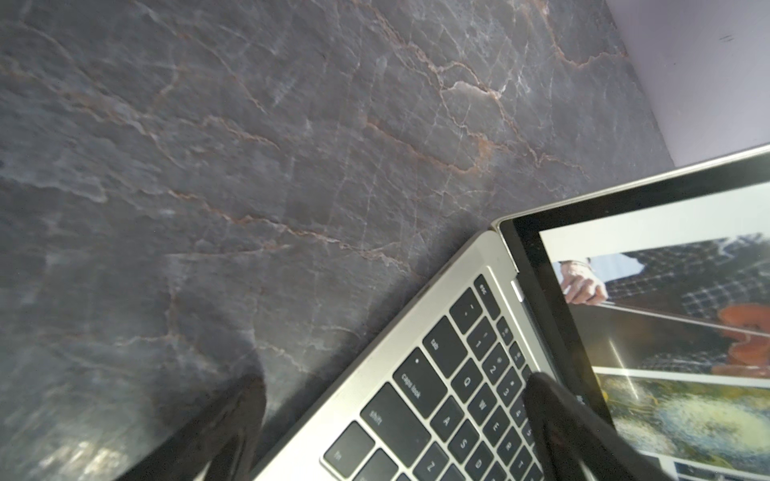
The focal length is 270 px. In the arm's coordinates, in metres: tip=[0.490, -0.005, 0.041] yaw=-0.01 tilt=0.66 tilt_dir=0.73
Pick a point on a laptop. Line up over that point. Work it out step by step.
Laptop: pixel (610, 289)
Where the gripper would land: (369, 369)
Error right in the image ≈ 0.108 m
Error up in the image ≈ 0.025 m
Image right, in the arm's axes = (cos(yaw), sin(yaw)) = (cos(-0.01), sin(-0.01)) = (1.000, -0.010)
Image up, in the arm's axes = (-sin(yaw), cos(yaw)) = (0.010, 1.000)
Move = error right · image right + error up · image up = 0.108 · (1.000, -0.010) + 0.025 · (0.010, 1.000) = (0.108, 0.024) m
Target = tip + move = (0.490, -0.005) + (0.108, 0.024) = (0.598, 0.019) m
Distance to move = √(0.108² + 0.024²) = 0.111 m
Lined up to begin with (within 0.02 m)? 0.111 ≥ 0.02, so no
